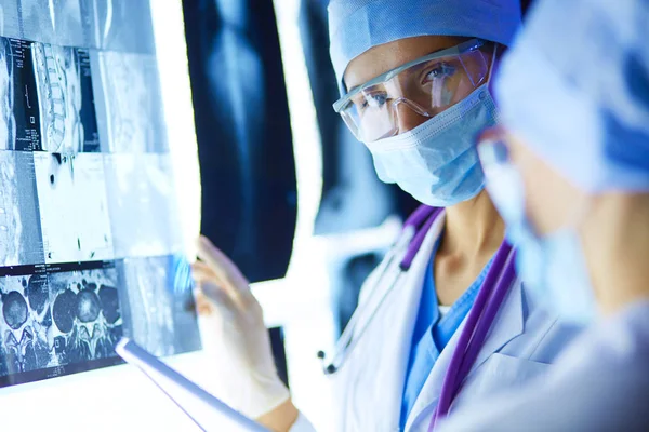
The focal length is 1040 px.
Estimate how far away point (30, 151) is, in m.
0.871
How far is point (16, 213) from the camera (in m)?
0.864
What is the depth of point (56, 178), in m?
0.886
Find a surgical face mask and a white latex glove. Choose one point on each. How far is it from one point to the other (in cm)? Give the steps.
Surgical face mask: pixel (541, 252), depth: about 69.4 cm
White latex glove: pixel (236, 336), depth: about 100.7 cm
Gap across the image: about 24.9 cm
Depth gap = 100.7 - 69.4 = 31.3 cm
Distance = sqrt(gap across the image^2 + depth gap^2) = sqrt(24.9^2 + 31.3^2) = 40.0 cm
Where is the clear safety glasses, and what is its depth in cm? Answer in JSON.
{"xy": [415, 90], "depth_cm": 98.0}
